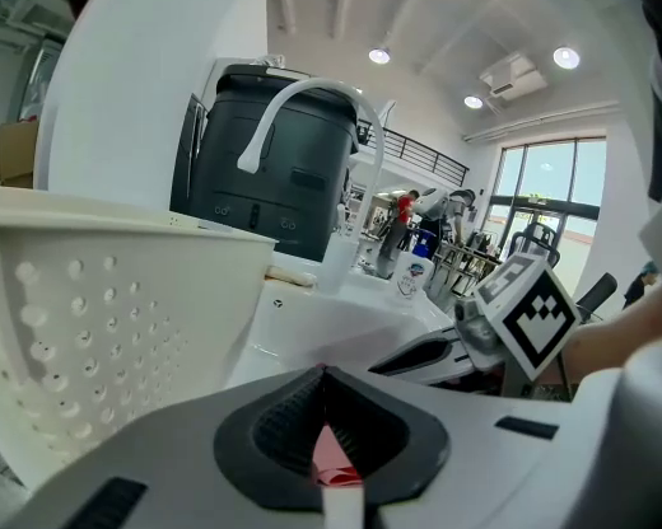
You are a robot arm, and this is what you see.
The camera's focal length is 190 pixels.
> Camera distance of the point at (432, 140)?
4.89 m
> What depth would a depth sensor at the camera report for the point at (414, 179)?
5.33 m
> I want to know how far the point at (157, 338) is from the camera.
0.06 m
